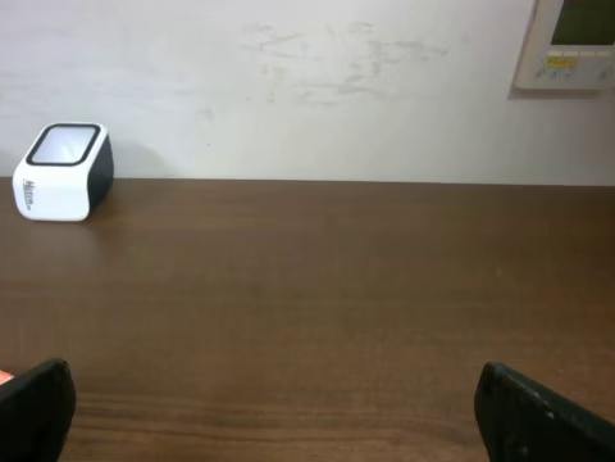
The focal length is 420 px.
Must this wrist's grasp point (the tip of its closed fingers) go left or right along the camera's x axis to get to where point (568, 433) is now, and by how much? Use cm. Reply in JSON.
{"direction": "right", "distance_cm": 5.0}

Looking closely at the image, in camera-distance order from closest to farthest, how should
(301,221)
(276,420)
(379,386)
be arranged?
(276,420)
(379,386)
(301,221)

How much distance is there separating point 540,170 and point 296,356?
0.533 meters

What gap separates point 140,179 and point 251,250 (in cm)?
26.6

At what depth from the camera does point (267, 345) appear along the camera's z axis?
33.4 cm

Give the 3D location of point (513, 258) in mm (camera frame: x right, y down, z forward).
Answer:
(226, 30, 478)

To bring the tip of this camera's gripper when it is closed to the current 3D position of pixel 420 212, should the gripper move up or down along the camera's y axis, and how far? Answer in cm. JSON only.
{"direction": "up", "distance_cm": 5.9}

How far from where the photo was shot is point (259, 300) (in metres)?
0.384

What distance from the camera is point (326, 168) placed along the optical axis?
0.636 meters

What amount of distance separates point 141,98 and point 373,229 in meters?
0.362

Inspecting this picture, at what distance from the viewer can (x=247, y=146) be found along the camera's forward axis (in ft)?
1.994

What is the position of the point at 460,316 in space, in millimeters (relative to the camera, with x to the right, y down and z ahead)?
(136, 76, 384)

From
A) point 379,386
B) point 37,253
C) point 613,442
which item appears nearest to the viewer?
point 613,442

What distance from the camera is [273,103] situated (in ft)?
1.902

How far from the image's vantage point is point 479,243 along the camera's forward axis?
502mm

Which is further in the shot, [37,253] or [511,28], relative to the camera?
[511,28]

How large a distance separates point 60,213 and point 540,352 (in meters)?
0.515

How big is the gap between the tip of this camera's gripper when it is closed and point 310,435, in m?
0.199

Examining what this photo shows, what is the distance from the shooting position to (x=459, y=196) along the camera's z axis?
616 millimetres

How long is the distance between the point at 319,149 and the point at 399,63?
157 millimetres

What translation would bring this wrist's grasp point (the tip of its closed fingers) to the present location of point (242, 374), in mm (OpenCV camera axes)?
(-40, 72, 212)

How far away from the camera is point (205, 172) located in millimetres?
622

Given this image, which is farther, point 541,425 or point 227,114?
point 227,114

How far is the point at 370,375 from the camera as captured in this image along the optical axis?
0.316m

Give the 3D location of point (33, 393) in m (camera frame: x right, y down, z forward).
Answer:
(-0.053, 0.031, 0.075)

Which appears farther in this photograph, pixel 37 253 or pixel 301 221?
pixel 301 221

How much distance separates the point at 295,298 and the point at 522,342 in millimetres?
194
